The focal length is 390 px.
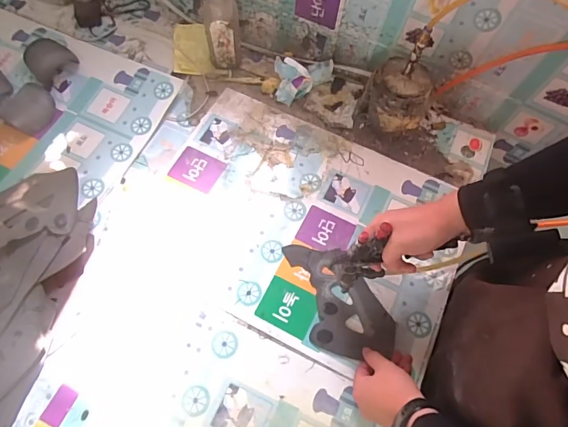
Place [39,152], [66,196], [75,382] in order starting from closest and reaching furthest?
[75,382]
[66,196]
[39,152]

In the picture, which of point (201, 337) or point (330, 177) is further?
point (330, 177)

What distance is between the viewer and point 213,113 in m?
0.767

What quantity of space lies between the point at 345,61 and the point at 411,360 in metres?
0.589

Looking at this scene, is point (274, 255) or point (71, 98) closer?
point (274, 255)

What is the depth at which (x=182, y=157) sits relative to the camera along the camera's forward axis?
2.381 ft

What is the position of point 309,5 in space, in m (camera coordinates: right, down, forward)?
(0.049, -0.401, 0.741)

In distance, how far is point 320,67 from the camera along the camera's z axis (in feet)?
2.589

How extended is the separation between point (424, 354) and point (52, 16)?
1.060 meters

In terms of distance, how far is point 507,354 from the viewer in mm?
367

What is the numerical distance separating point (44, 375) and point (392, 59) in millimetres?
748

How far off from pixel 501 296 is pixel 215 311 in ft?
1.301

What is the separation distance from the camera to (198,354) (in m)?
0.577

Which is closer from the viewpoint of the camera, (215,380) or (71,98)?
(215,380)

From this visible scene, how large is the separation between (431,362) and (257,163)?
43.9 cm

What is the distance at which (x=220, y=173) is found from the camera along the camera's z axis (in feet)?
2.349

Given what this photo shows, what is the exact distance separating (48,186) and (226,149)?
314 mm

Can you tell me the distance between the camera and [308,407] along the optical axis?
554 millimetres

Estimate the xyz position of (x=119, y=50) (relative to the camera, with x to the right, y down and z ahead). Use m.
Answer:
(-0.360, -0.357, 0.845)

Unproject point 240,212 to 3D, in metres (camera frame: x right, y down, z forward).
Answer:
(-0.077, -0.003, 0.678)

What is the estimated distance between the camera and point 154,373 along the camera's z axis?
1.851 ft

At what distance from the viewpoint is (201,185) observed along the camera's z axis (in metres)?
0.696

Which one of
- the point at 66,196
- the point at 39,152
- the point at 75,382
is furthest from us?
the point at 39,152
